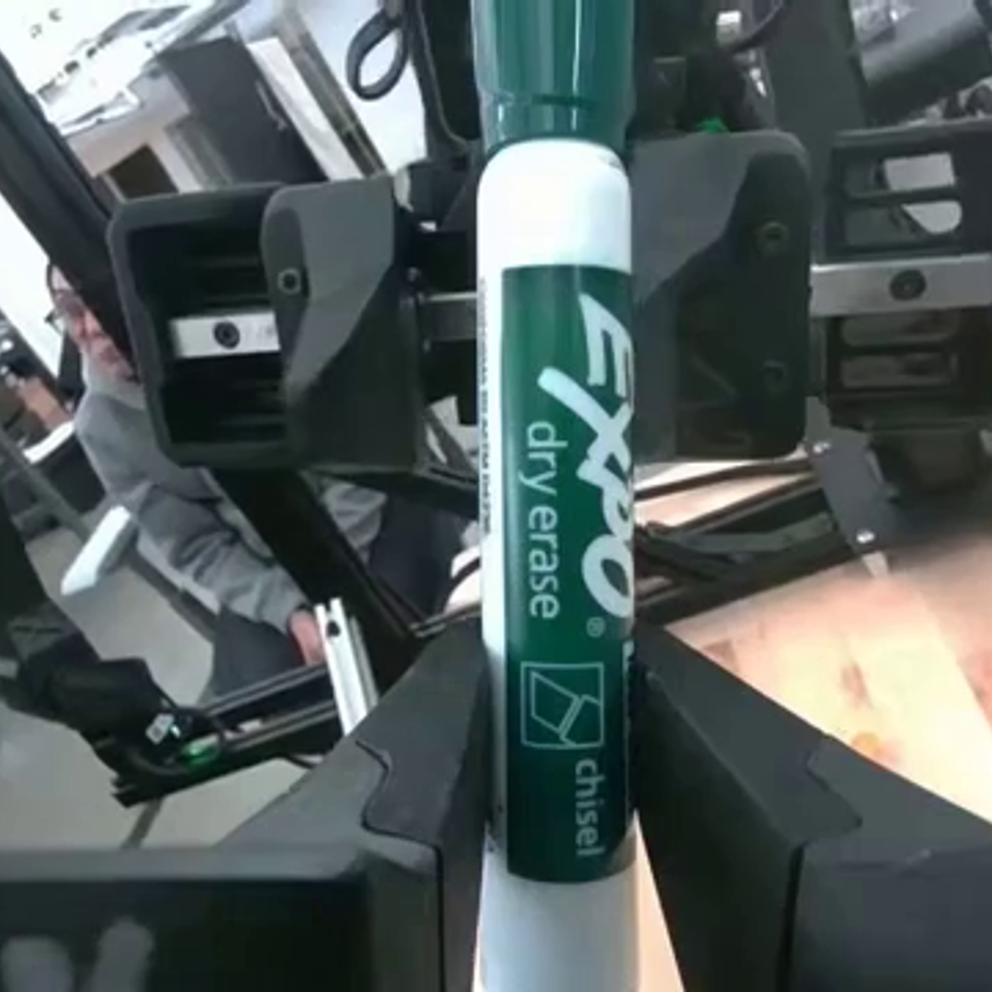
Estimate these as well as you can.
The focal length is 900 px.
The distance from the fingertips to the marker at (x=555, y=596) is 2.1 centimeters.
